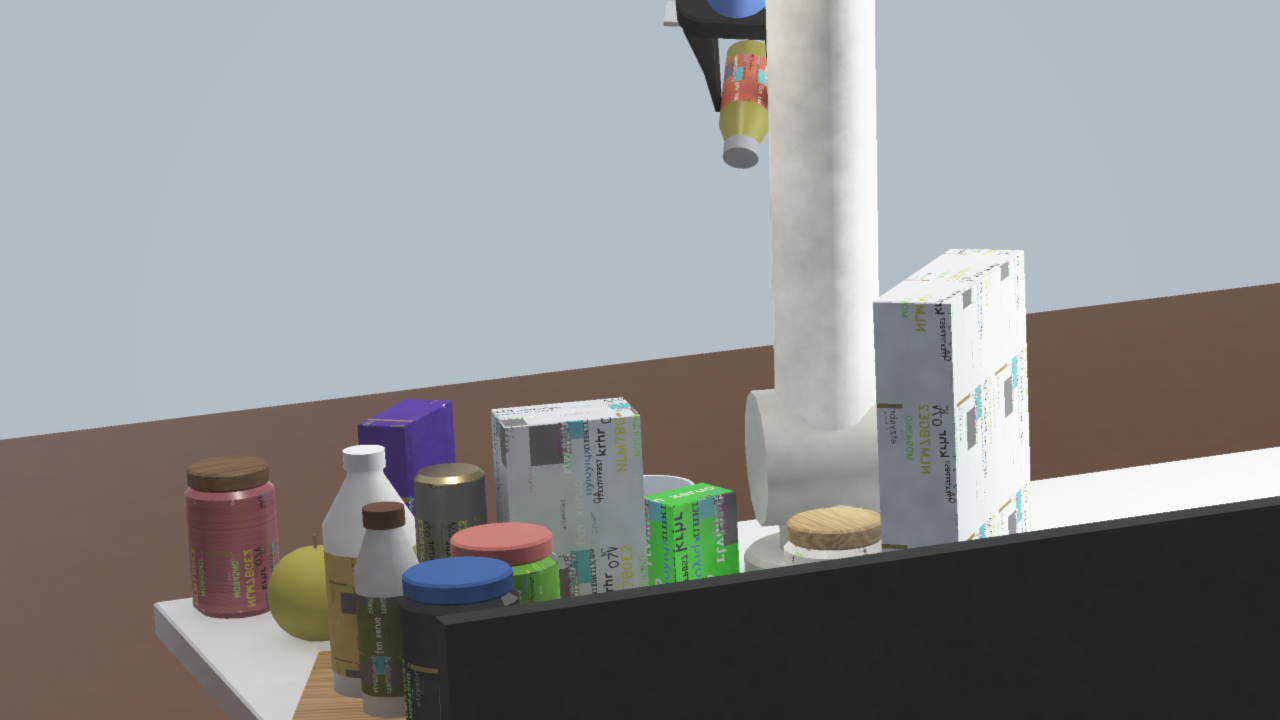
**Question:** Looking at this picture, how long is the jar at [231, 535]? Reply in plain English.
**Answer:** It's about 0.13 m long.

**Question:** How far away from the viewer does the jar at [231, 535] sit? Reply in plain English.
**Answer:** About 2.91 m from the camera.

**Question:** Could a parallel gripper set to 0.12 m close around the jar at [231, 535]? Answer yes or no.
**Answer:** Yes.

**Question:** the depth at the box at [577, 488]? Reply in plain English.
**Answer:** Somewhere near 2.77 m.

